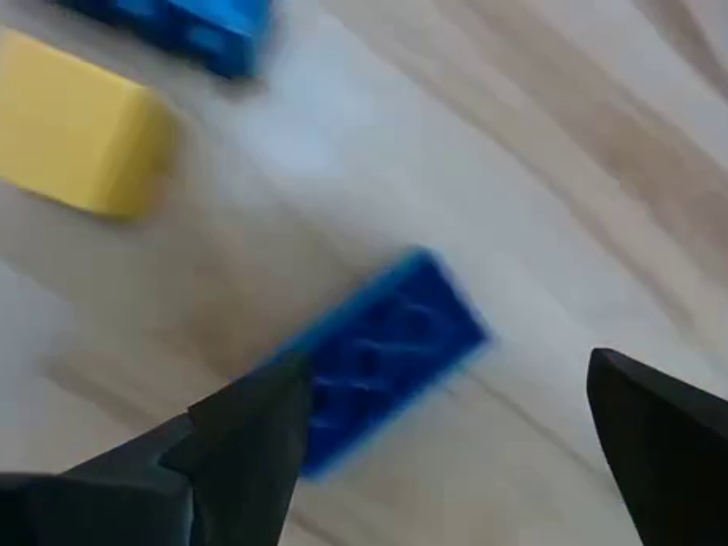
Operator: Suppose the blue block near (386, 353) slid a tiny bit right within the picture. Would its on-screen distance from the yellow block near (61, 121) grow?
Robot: Yes
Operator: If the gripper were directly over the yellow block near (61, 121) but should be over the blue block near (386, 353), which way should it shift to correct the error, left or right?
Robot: Right
